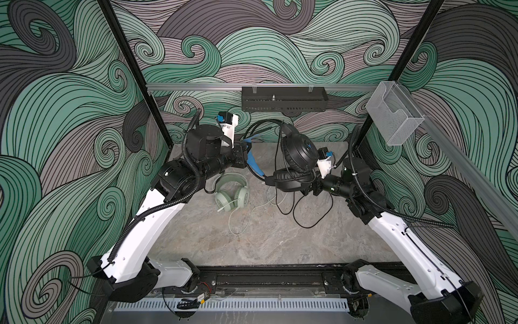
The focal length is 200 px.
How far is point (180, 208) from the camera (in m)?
0.408
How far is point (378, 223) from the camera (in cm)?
48.0
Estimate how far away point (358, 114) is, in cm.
114.1
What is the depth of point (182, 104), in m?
1.082
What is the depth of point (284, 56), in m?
0.891
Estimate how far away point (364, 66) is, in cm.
93.1
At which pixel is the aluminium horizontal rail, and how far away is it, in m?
(154, 87), 0.969 m
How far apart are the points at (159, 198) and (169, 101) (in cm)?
83.7
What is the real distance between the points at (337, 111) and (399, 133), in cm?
38.5
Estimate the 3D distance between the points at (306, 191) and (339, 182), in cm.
10.2
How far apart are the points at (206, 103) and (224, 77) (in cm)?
17.9
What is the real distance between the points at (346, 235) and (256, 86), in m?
0.808
